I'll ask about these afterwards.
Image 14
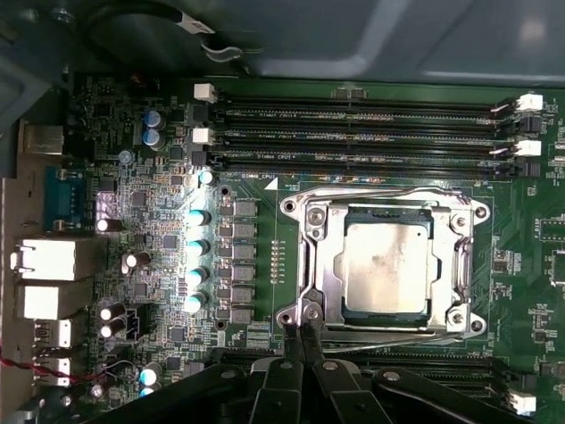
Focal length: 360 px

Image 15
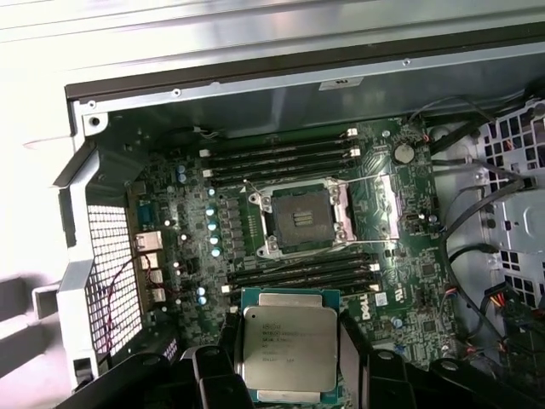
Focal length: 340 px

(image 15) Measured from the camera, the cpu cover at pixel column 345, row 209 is 13.3 inches away.
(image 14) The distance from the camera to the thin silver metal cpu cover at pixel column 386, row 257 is 6.5 inches.
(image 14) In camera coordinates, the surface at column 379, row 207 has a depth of 6.7 inches.
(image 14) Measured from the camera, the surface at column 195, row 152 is 6.2 inches away.
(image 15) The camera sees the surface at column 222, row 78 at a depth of 7.7 inches.
